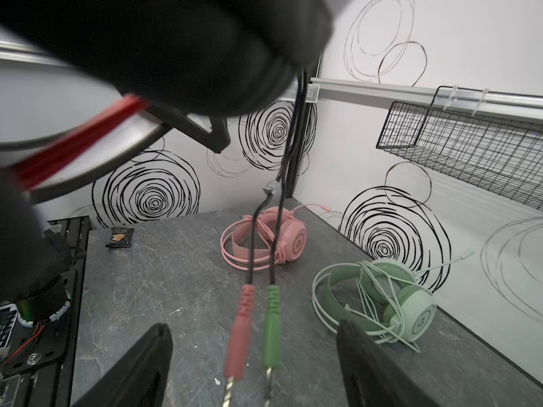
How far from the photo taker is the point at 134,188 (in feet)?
2.181

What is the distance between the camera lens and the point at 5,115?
45.2 centimetres

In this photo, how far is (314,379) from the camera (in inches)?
15.04

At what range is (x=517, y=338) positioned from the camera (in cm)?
50.3

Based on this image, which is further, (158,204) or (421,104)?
(158,204)

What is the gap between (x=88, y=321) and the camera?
14.98 inches

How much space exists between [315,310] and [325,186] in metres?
0.487

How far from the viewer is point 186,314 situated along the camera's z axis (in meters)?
0.430

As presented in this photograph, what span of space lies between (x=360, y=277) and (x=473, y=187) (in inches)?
12.06

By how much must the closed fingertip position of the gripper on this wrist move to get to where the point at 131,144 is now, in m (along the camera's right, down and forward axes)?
(-0.097, -0.091, 0.070)

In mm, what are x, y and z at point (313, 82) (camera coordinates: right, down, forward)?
(142, -396, 808)

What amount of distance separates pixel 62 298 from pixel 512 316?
2.837ft

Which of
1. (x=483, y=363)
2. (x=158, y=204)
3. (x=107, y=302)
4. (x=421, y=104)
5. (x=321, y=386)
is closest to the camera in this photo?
(x=321, y=386)

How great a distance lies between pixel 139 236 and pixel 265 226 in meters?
0.346

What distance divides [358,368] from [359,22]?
0.847 metres

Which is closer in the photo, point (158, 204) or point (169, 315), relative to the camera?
point (169, 315)

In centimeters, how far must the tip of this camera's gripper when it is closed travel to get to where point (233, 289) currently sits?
43.6

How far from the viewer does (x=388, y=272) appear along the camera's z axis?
0.503 metres

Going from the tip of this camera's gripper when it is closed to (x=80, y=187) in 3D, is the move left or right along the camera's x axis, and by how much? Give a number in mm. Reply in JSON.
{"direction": "left", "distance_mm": 117}

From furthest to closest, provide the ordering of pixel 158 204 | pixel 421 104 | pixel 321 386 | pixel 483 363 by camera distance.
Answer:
1. pixel 158 204
2. pixel 421 104
3. pixel 483 363
4. pixel 321 386

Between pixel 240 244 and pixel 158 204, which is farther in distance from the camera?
pixel 158 204

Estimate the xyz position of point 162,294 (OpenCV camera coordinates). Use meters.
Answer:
(-0.229, 0.178, 0.458)

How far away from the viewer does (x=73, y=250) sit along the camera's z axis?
50.5cm

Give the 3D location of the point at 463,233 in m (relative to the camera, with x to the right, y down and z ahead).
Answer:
(0.436, 0.064, 0.563)

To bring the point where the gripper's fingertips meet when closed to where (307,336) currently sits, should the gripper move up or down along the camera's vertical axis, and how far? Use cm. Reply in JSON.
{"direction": "down", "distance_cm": 18.8}

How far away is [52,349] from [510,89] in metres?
0.897

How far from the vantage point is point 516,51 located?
452 millimetres
